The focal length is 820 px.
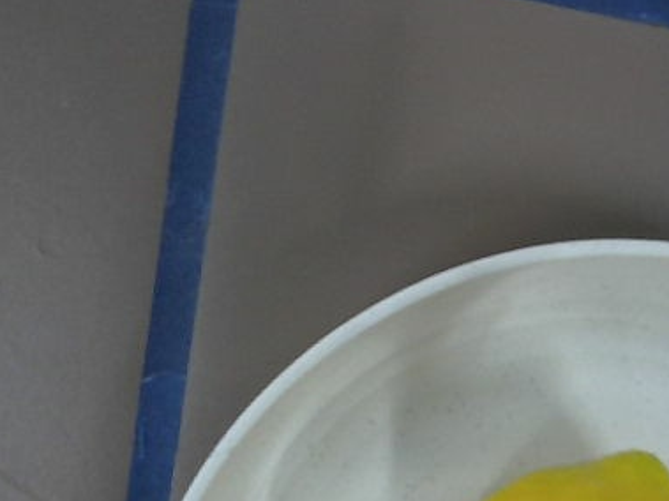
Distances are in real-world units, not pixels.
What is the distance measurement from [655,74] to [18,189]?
0.475 feet

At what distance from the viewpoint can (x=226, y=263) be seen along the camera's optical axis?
0.189 m

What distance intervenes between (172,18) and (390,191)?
0.197 ft

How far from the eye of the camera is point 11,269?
7.47 inches

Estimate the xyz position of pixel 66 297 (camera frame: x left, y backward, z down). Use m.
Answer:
(0.060, -0.190, 0.011)

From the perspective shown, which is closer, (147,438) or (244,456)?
(244,456)

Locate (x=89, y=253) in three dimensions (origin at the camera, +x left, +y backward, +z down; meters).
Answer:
(0.054, -0.189, 0.001)

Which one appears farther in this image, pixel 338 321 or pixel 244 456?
pixel 338 321

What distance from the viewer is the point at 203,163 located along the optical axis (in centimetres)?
18.7

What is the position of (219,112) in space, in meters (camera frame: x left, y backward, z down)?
(0.025, -0.186, -0.030)

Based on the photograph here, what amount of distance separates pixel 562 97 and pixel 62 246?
117 mm

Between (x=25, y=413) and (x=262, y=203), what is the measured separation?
2.85 inches

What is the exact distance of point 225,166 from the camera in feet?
0.613

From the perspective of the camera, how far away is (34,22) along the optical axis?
0.185 metres

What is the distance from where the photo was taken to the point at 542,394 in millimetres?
186

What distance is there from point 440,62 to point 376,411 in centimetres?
8.0

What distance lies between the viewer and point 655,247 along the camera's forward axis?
0.159m

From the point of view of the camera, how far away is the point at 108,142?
0.187 meters

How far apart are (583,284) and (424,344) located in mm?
37

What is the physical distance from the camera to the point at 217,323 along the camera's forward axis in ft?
0.624
